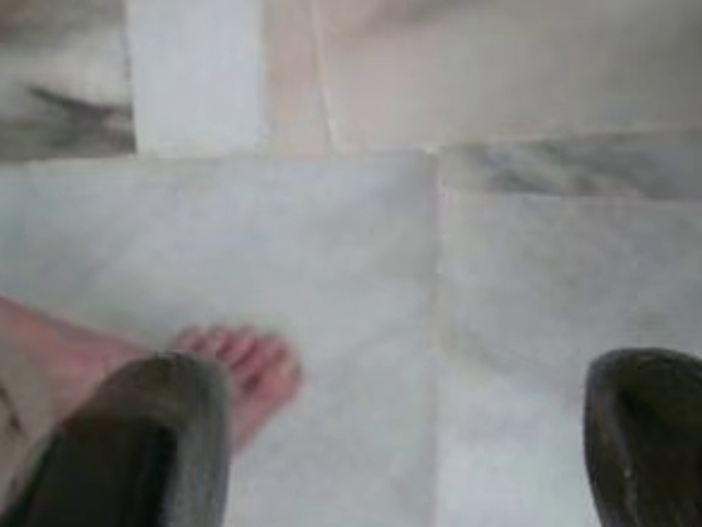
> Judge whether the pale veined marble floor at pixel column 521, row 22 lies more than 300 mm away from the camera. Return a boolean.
true
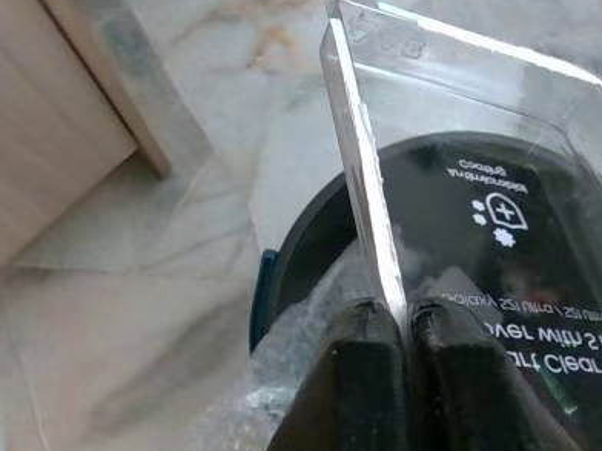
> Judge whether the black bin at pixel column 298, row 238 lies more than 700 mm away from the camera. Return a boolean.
false
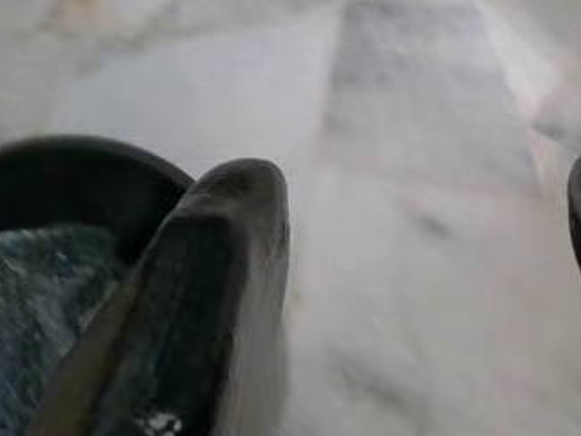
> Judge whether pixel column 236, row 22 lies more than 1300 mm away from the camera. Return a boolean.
false
